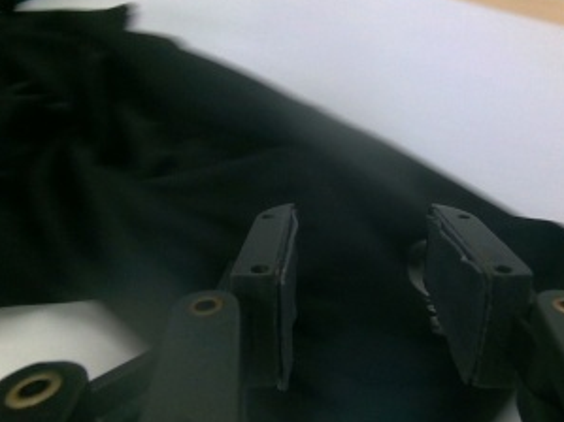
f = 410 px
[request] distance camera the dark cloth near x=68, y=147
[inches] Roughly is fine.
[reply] 9
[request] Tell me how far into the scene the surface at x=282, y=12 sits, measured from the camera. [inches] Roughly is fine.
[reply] 12
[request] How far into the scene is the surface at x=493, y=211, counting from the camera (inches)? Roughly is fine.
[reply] 7
